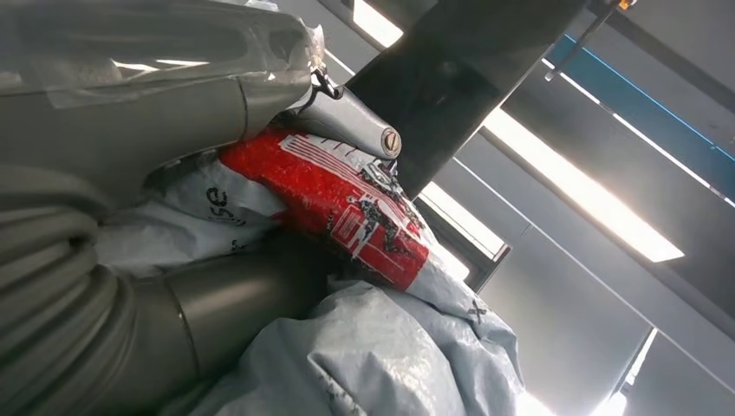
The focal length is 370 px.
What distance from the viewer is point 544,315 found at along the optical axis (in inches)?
70.98

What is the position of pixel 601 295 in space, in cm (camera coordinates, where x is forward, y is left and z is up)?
(183.0, -114.8, -41.3)

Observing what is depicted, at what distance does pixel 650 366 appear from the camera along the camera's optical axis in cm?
178.6

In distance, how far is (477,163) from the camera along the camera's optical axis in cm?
187.9

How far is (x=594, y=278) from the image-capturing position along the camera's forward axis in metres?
1.837

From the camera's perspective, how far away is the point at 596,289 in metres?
1.833

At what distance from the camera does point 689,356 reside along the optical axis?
180.1cm

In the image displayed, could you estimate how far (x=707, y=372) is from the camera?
179.4 centimetres

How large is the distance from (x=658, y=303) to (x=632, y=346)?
0.833 feet

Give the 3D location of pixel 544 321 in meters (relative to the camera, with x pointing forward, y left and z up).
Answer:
(1.799, -0.853, -0.531)

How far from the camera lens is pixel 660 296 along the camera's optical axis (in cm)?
184.8

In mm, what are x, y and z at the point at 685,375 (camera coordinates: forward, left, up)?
(1781, -1525, -791)

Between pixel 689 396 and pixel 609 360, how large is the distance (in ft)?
1.301

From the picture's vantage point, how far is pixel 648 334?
1819 millimetres
